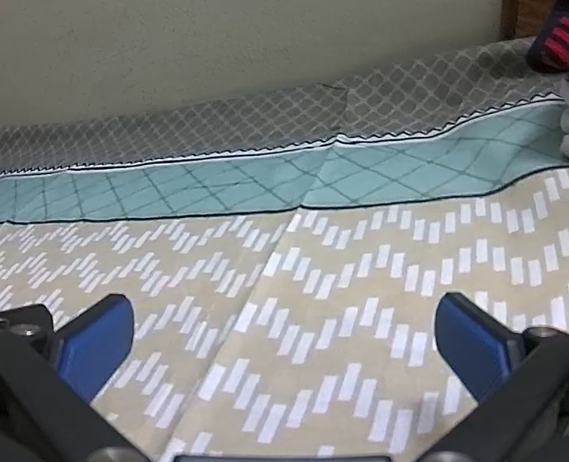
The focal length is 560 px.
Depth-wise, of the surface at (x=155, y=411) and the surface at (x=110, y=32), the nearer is the surface at (x=155, y=411).
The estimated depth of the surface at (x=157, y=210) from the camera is 0.360 meters.
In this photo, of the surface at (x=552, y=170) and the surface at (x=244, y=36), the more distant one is the surface at (x=244, y=36).
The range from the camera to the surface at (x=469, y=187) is 0.284 meters.
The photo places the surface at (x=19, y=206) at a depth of 0.434 meters.
